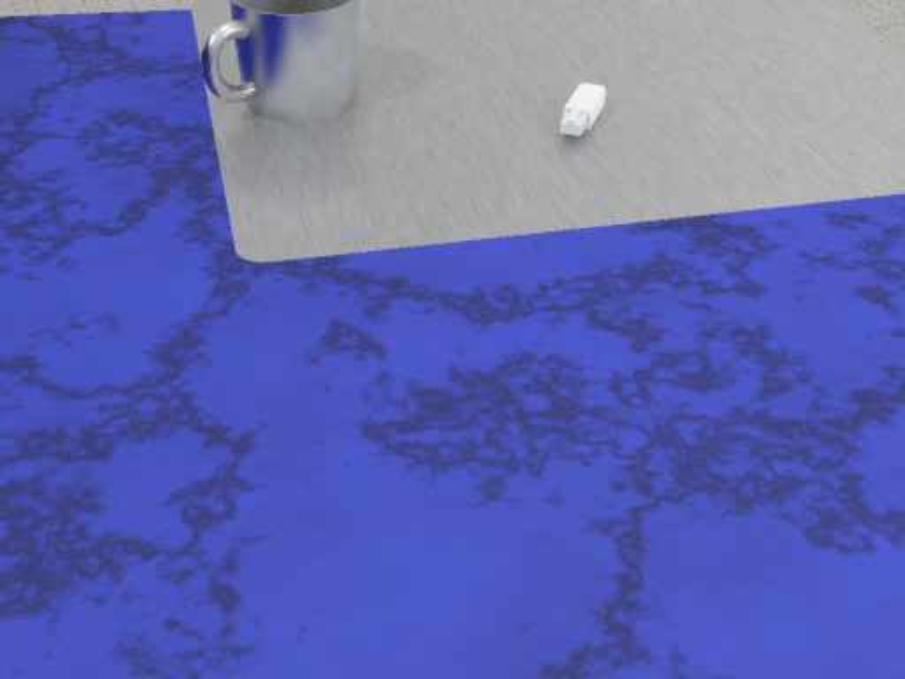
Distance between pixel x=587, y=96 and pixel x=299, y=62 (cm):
16.5
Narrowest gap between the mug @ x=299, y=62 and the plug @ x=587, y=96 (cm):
12.3
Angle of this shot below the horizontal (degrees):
34
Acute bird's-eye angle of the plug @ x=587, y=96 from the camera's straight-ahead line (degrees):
19
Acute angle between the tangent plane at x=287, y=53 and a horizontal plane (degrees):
88
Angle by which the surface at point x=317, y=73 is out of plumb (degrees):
4
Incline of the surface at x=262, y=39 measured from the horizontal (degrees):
88
